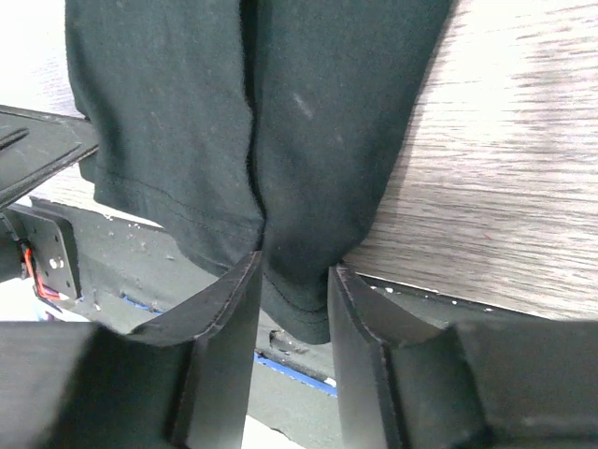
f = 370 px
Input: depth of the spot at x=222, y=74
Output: 14.2 cm
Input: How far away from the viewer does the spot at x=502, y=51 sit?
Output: 9.8 cm
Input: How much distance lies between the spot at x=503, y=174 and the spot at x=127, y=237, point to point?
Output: 22.3 cm
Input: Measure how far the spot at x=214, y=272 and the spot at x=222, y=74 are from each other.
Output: 9.0 cm
